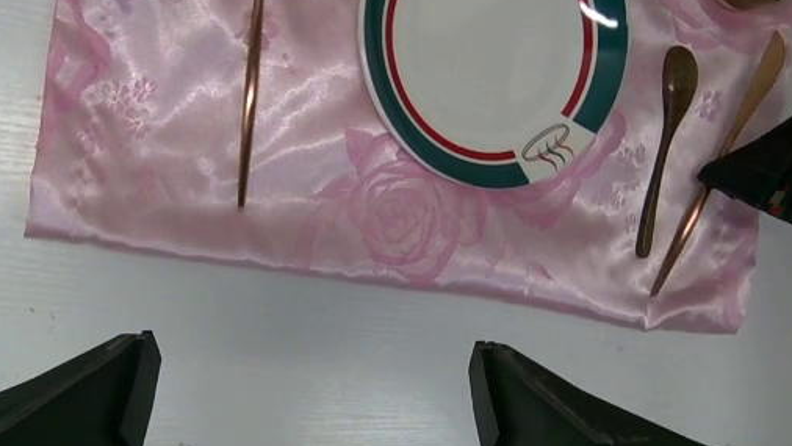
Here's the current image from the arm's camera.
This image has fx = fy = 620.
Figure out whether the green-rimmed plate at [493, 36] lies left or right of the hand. right
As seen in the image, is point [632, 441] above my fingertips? no
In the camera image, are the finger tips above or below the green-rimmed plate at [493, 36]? below
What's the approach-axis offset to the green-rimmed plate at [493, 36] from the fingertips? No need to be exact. 0.31 m
